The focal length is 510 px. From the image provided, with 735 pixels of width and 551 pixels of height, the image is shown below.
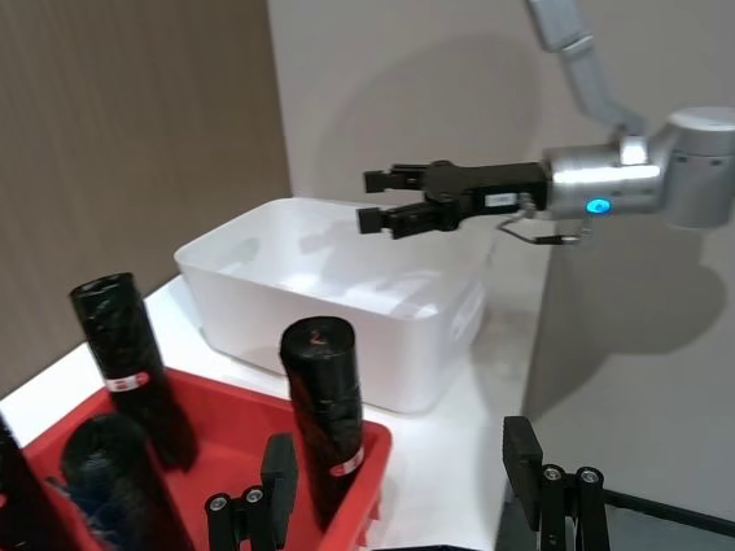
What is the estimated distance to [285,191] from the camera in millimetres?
985

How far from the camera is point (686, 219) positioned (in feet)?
1.248

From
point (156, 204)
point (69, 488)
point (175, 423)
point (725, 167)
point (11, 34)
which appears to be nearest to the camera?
point (69, 488)

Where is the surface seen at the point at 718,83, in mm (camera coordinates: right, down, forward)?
(478, -261, 678)

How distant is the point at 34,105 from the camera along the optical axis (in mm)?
519

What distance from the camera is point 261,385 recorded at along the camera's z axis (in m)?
0.527

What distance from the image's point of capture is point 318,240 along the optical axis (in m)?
0.671

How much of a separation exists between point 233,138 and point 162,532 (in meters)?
0.666

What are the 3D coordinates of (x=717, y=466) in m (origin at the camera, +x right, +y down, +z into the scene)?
(0.685, 0.373, 0.977)

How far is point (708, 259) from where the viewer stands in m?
0.807

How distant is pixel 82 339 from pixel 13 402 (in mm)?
103

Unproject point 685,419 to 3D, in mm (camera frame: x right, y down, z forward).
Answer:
(607, 275, 956)

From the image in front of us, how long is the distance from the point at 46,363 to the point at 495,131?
693 mm

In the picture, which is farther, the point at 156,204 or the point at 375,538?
the point at 156,204

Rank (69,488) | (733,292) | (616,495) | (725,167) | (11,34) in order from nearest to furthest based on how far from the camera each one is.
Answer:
1. (69,488)
2. (725,167)
3. (11,34)
4. (733,292)
5. (616,495)

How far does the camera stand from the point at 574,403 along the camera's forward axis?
1.027 meters

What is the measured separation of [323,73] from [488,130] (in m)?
0.295

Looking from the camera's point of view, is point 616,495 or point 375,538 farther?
point 616,495

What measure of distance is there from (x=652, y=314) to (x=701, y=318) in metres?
0.076

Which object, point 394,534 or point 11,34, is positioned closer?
point 394,534

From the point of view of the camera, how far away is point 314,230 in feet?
2.185

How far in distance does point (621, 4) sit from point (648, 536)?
104.5cm

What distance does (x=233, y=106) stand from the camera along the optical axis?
2.646 ft
